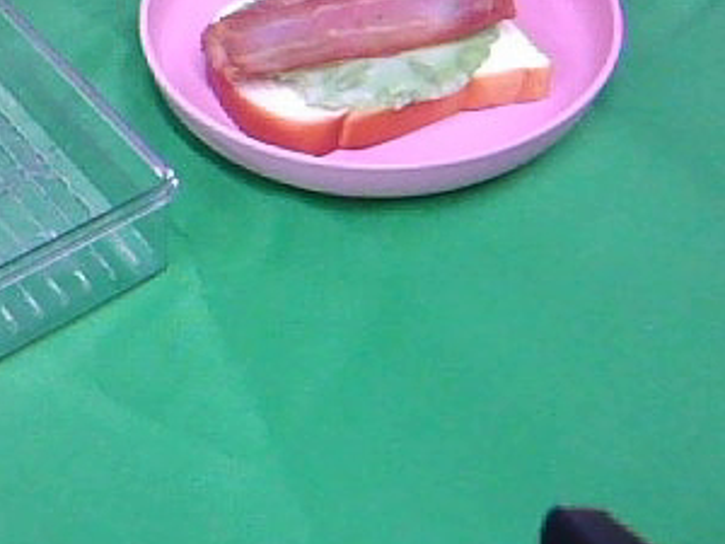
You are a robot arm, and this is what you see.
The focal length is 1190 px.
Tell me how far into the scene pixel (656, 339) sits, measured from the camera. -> ~459 mm.
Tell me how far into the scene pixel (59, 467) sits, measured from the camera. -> ~405 mm.
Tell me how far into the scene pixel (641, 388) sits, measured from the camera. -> ~444 mm.
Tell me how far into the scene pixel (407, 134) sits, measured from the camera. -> ~517 mm.
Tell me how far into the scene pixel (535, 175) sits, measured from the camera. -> ~512 mm.
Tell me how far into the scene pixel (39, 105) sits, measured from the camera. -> ~508 mm.
